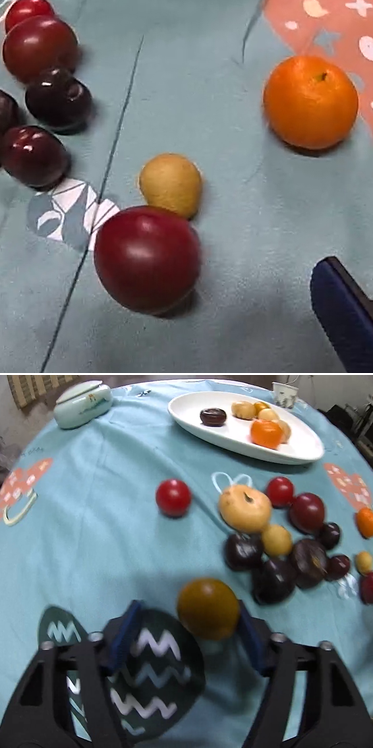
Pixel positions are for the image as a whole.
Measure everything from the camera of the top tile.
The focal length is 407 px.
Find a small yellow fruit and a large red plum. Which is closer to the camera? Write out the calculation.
Small yellow fruit: at (170, 184), depth ≈ 15.9 cm
Large red plum: at (147, 259), depth ≈ 13.1 cm
Comparison: 13.1 < 15.9
Closer to the camera: large red plum
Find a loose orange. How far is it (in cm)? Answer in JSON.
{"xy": [312, 100], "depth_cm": 16.1}
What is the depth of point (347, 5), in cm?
22.6
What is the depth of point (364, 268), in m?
0.150
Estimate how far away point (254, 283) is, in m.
0.154
